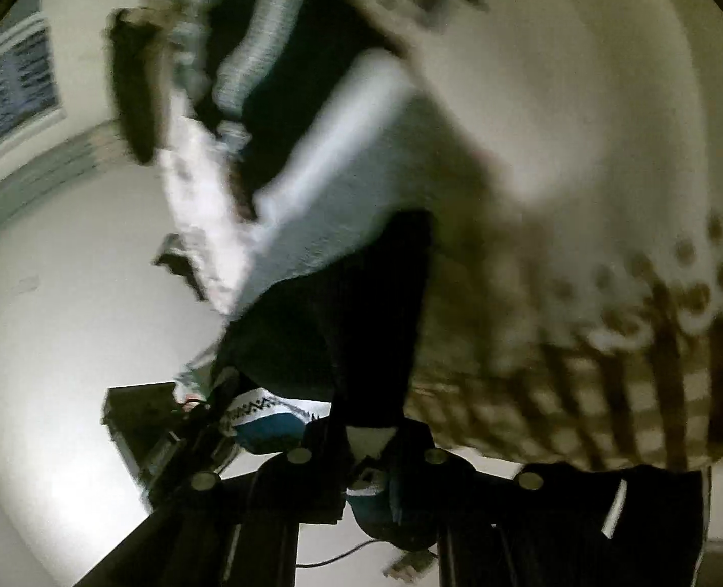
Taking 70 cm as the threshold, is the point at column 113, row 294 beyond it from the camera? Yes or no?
Yes

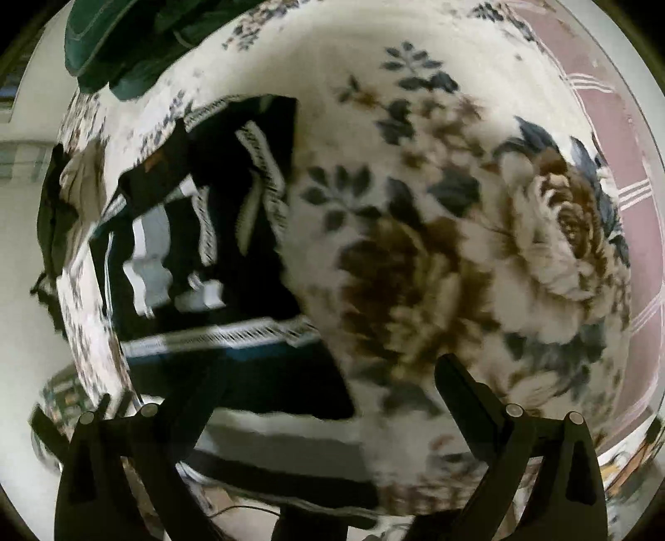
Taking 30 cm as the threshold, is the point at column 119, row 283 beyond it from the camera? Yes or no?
Yes

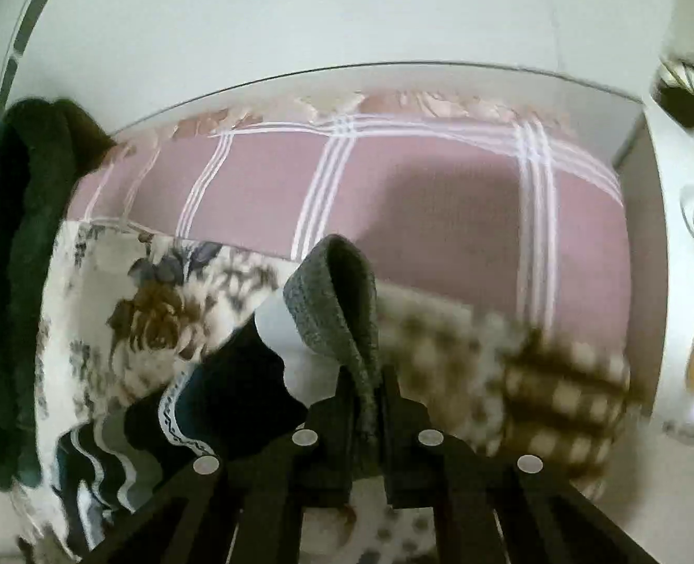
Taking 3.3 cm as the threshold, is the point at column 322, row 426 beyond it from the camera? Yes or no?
Yes

